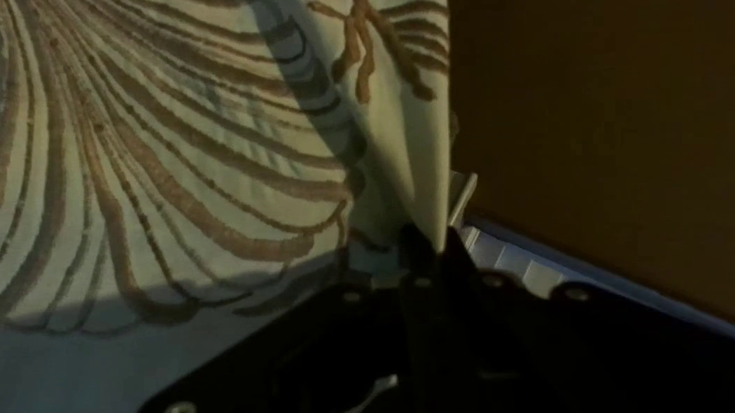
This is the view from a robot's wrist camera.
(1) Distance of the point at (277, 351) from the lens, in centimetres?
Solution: 10 centimetres.
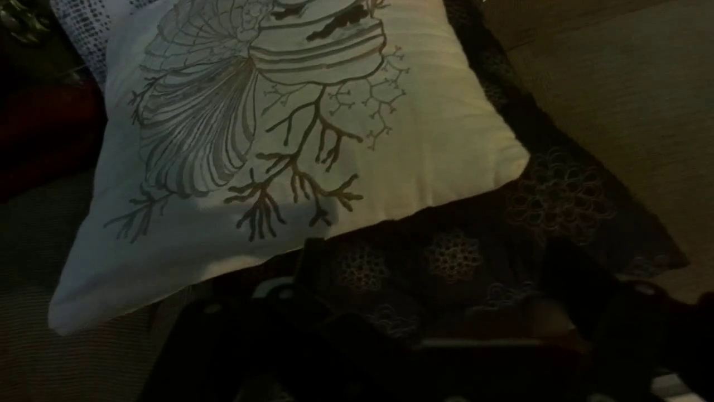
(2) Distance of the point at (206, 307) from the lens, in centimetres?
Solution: 11 centimetres.
